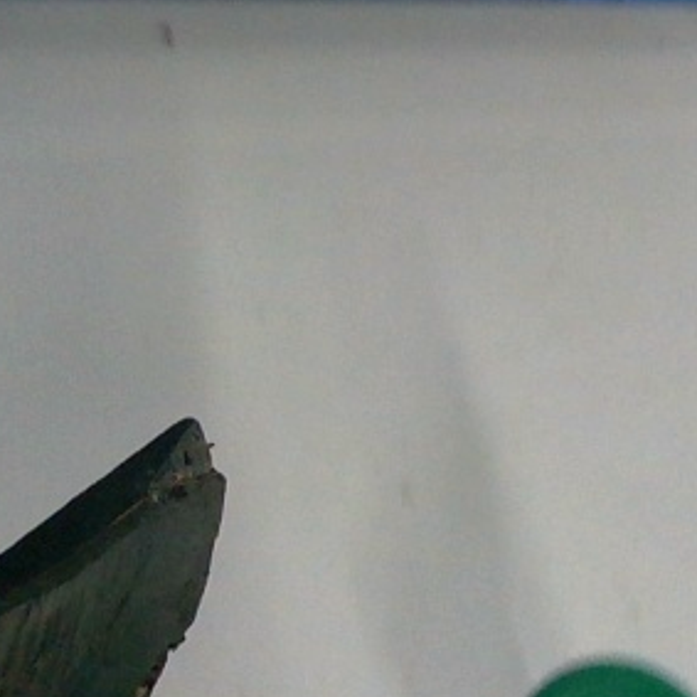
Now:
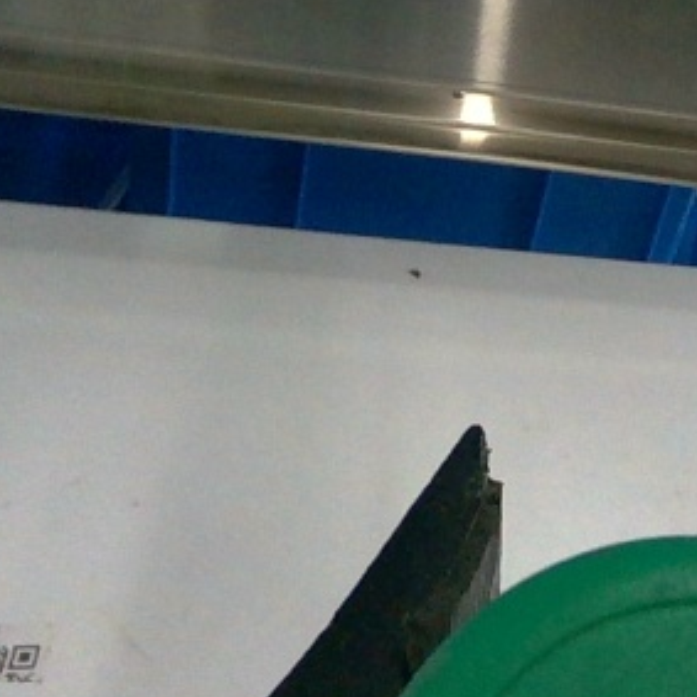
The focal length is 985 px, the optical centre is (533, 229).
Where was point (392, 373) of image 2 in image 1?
[146, 167]
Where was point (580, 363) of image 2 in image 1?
[404, 128]
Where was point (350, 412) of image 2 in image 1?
[90, 227]
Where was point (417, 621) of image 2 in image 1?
on the gripper
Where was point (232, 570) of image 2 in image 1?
out of view
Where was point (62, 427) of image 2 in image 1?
out of view
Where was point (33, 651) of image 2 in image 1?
out of view
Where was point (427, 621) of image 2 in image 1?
on the gripper
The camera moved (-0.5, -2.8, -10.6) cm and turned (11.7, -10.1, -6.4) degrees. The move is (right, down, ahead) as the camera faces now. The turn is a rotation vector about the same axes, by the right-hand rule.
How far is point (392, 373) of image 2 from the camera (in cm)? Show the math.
Match in image 1: (146, 167)
Lens distortion: small
Without the rotation = (146, 167) rotated by (-11.7, 10.1, 6.4) degrees = (332, 336)
Parallax in x = 332 − 392 = -60 px
Pixels from centre = 332 − 533 = -201 px
Depth = (focal length × move right − pixels from centre × move ahead) / parallax = (985 × (-0.5) − (-201) × (-10.6)) / (-60) = (-492.5 − 2130.6) / (-60) = -2623.1 / (-60) = 43.7 cm
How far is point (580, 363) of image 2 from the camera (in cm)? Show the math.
Match in image 1: (404, 128)
Lens distortion: small
Without the rotation = (404, 128) rotated by (-11.7, 10.1, 6.4) degrees = (579, 326)
Parallax in y = 326 − 363 = -37 px
Pixels from centre = 326 − 229 = 97 px
Depth = (focal length × move down − pixels from centre × move ahead) / parallax = (985 × (-2.8) − 97 × (-10.6)) / (-37) = (-2758 − (-1028.2)) / (-37) = -1729.8 / (-37) = 46.8 cm
